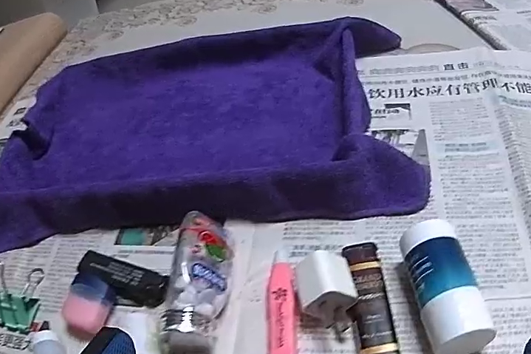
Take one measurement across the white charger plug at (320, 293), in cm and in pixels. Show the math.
Real size ~ 3.2 cm
Opposite edges: (299, 301), (354, 283)
Size in pixels = sqrt((354 - 299)**2 + (301 - 283)**2) = 58 px
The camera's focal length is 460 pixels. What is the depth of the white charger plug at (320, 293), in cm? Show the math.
Distance = focal length * real size / size in pixels = 460 * 3.2 / 58 = 25.4 cm
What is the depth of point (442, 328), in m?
0.220
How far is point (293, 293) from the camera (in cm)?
26.7
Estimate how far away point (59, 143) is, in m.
0.405
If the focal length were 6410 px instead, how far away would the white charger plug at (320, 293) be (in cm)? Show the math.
Distance = focal length * real size / size in pixels = 6410 * 3.2 / 58 = 353.7 cm
